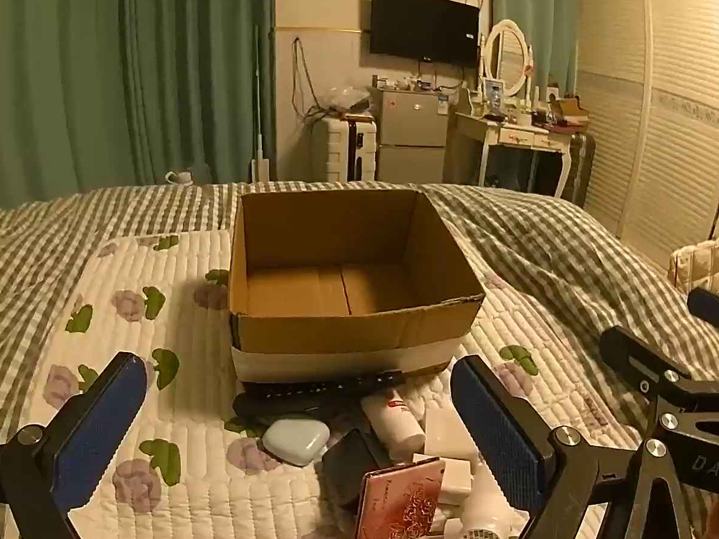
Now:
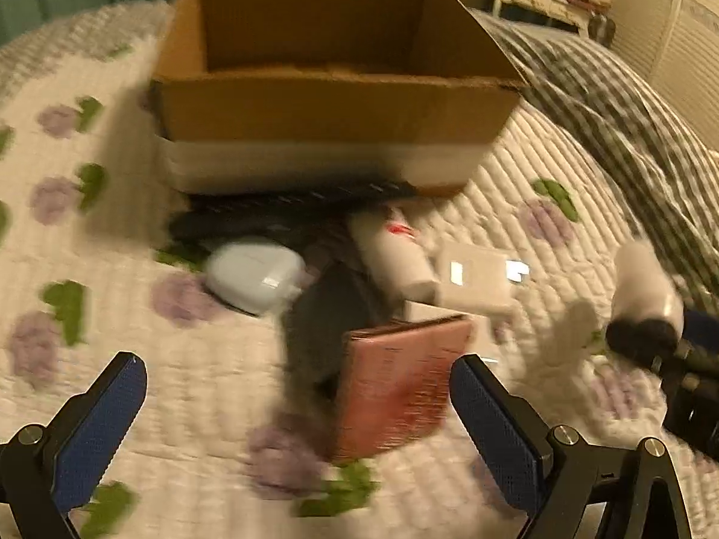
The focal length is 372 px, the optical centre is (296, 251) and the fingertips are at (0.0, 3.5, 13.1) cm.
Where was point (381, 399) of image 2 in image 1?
[386, 511]
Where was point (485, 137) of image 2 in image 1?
[458, 333]
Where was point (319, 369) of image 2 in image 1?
[344, 497]
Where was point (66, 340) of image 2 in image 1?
[164, 481]
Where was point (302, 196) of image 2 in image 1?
[328, 385]
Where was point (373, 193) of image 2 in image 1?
[377, 384]
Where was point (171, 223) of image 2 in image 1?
[233, 402]
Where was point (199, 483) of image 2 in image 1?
out of view
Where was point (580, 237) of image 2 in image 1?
[538, 386]
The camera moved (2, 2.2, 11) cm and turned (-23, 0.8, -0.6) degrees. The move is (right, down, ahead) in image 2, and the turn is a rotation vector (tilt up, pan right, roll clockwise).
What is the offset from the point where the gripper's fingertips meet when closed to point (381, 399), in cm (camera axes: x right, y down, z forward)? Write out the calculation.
In image 1: (386, 511)
Lens distortion: too large to triangulate
Estimated depth ≈ 14.8 cm
Right of the camera ≈ 3.6 cm
Down from the camera ≈ 6.4 cm
Offset = (right, down, depth) - fingertips = (3.6, 6.4, 14.8) - (0.0, 3.5, 13.1) = (3.6, 2.9, 1.7) cm
Between the fingers? no
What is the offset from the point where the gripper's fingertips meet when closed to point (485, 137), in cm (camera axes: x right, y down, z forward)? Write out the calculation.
In image 1: (458, 333)
Lens distortion: too large to triangulate
Estimated depth ≈ 20.7 cm
Right of the camera ≈ 12.1 cm
Down from the camera ≈ -7.3 cm
Offset = (right, down, depth) - fingertips = (12.1, -7.3, 20.7) - (0.0, 3.5, 13.1) = (12.1, -10.8, 7.6) cm
Between the fingers? no
